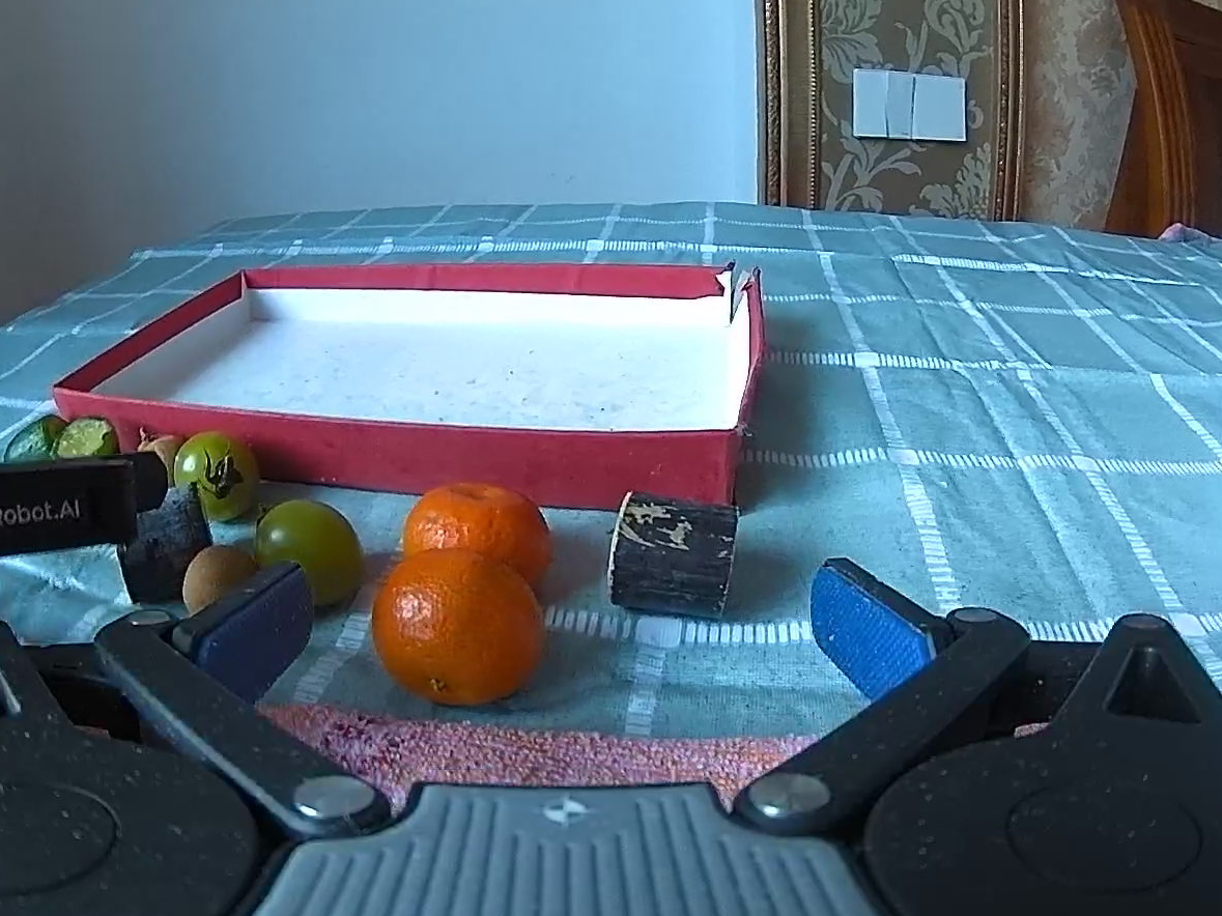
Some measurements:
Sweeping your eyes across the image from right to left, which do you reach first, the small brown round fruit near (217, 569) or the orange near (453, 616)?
the orange
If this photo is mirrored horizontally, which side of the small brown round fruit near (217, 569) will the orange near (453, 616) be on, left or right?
left
